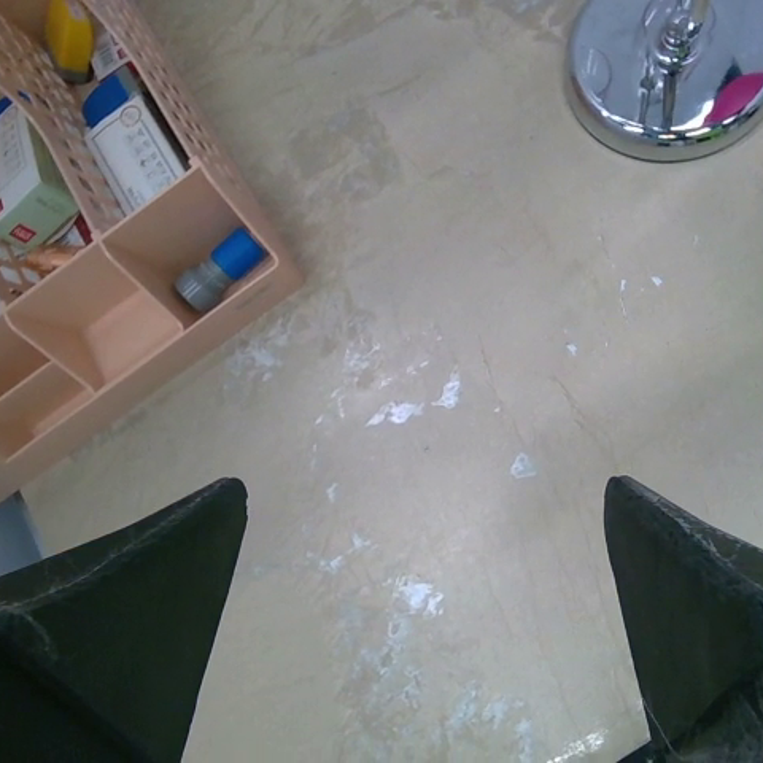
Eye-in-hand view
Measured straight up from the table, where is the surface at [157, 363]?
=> It's 0.031 metres up.
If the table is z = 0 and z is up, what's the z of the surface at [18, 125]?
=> It's 0.057 metres up.
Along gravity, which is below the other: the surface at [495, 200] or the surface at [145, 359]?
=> It's the surface at [495, 200].
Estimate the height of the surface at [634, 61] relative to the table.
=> Its height is 0.019 metres.
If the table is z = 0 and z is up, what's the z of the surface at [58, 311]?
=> It's 0.060 metres up.
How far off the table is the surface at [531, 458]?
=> Its height is 0.000 metres.
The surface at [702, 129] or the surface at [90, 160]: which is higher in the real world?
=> It's the surface at [90, 160].
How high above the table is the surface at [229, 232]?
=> It's 0.029 metres up.
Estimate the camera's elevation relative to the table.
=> The camera is at 0.415 metres.
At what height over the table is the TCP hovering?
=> The tips are 0.269 metres up.
